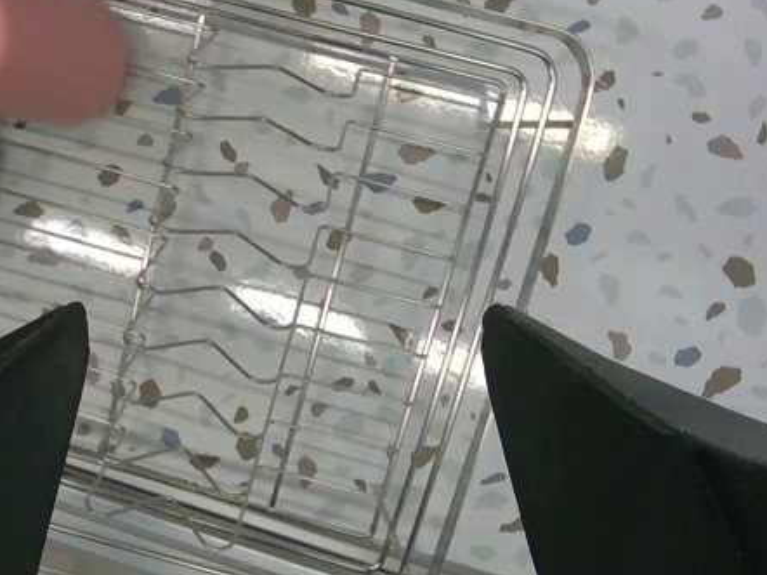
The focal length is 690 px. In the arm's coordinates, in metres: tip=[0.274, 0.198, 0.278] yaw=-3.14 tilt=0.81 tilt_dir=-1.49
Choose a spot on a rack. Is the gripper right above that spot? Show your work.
Rack: at (320, 176)
Where the gripper would land: (325, 238)
Offset right in the picture ≈ -0.004 m
Offset up in the picture ≈ 0.038 m
Picture right, in the arm's axes = (cos(yaw), sin(yaw)) = (cos(-3.14), sin(-3.14)) = (-1.000, -0.002)
Picture up, in the arm's axes = (-sin(yaw), cos(yaw)) = (0.002, -1.000)
Move = offset right * picture right + offset up * picture up = -0.004 * (-1.000, -0.002) + 0.038 * (0.002, -1.000) = (0.004, -0.038) m
Target = tip + move = (0.274, 0.198) + (0.004, -0.038) = (0.278, 0.160) m
Length of the move = sqrt(0.004^2 + (-0.038)^2) = 0.038 m
Lined up (within 0.02 m)? 0.038 >= 0.02, so no
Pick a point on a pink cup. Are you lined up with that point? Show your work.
Pink cup: at (7, 39)
Where the gripper would land: (325, 238)
Offset right in the picture ≈ -0.127 m
Offset up in the picture ≈ 0.091 m
Picture right, in the arm's axes = (cos(yaw), sin(yaw)) = (cos(-3.14), sin(-3.14)) = (-1.000, -0.002)
Picture up, in the arm's axes = (-sin(yaw), cos(yaw)) = (0.002, -1.000)
Move = offset right * picture right + offset up * picture up = -0.127 * (-1.000, -0.002) + 0.091 * (0.002, -1.000) = (0.127, -0.091) m
Target = tip + move = (0.274, 0.198) + (0.127, -0.091) = (0.401, 0.107) m
Length of the move = sqrt(0.127^2 + (-0.091)^2) = 0.156 m
Lined up (within 0.02 m)? 0.156 >= 0.02, so no
